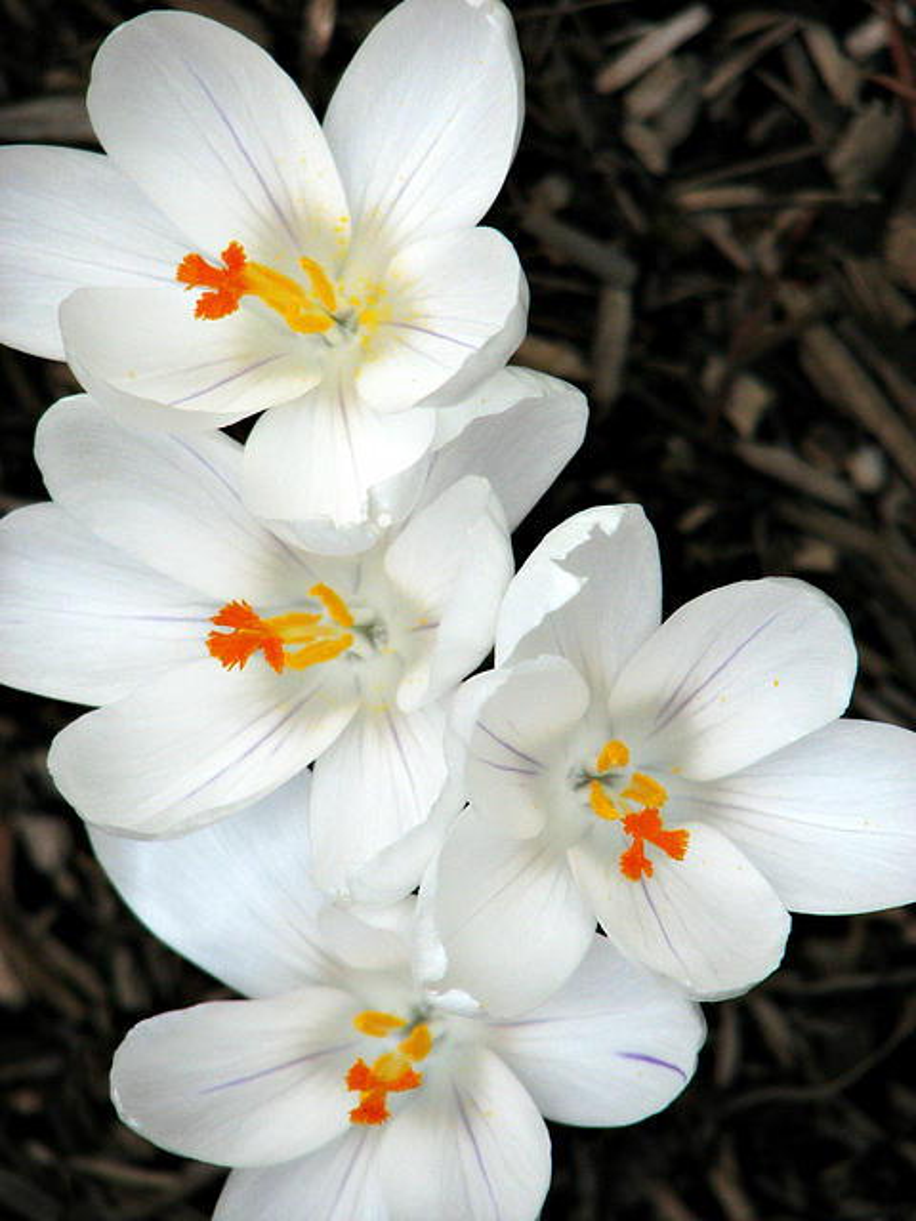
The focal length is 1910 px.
Width-wise, the wood chip near (x=611, y=344) comes in at 4mm.
The real-world length of the wood chip near (x=611, y=344) comes to approximately 14mm.
Side to side, the width of the crocus petal near (x=193, y=745) is about 15mm.
From the flower center near (x=275, y=294) to the crocus petal near (x=193, y=745) it is 46mm.
